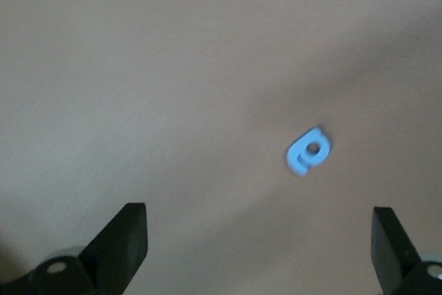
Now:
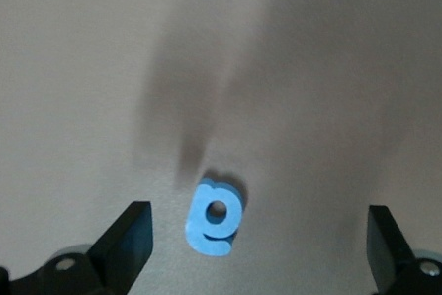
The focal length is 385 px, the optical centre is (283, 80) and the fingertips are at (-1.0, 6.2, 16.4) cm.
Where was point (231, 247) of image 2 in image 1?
[312, 173]
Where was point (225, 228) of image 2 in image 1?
[313, 160]
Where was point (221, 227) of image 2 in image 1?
[311, 159]
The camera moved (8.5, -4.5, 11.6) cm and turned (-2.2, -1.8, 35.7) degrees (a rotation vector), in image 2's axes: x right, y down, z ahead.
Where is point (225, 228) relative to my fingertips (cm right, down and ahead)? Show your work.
Match in image 1: (313, 160)
Lens distortion: small
With the camera's turn undone = (313, 160) rotated by (2.2, 1.8, -35.7) degrees = (361, 110)
Disparity in x = 361 - 225 = 136 px
Pixels from centre = 361 - 283 = 78 px
Depth = (focal length · move right - pixels from centre · move ahead) / disparity = (385 · 8.5 - 78 · 11.6) / 136 = (3272.5 - 904.8) / 136 = 2367.7 / 136 = 17.4 cm
Right of the camera = (x - centre x) · depth / focal length = (225 - 283) · 17.4 / 385 = -2.6 cm
Down from the camera = (y - centre y) · depth / focal length = (228 - 80) · 17.4 / 385 = 6.7 cm
From the fingertips = (right, down, depth) - fingertips = (-2.6, 6.7, 17.4) - (-1.0, 6.2, 16.4) = (-1.6, 0.5, 1.0) cm
Would closing now pinch that exact spot? maybe
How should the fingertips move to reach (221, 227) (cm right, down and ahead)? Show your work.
Match in image 1: (311, 159)
Lens distortion: small
With the camera's turn undone = (311, 159) rotated by (2.2, 1.8, -35.7) degrees = (359, 110)
Disparity in x = 359 - 221 = 138 px
Pixels from centre = 359 - 283 = 76 px
Depth = (focal length · move right - pixels from centre · move ahead) / disparity = (385 · 8.5 - 76 · 11.6) / 138 = (3272.5 - 881.6) / 138 = 2390.9 / 138 = 17.3 cm
Right of the camera = (x - centre x) · depth / focal length = (221 - 283) · 17.3 / 385 = -2.8 cm
Down from the camera = (y - centre y) · depth / focal length = (227 - 80) · 17.3 / 385 = 6.6 cm
From the fingertips = (right, down, depth) - fingertips = (-2.8, 6.6, 17.3) - (-1.0, 6.2, 16.4) = (-1.8, 0.4, 0.9) cm
Would closing now pinch that exact spot? maybe
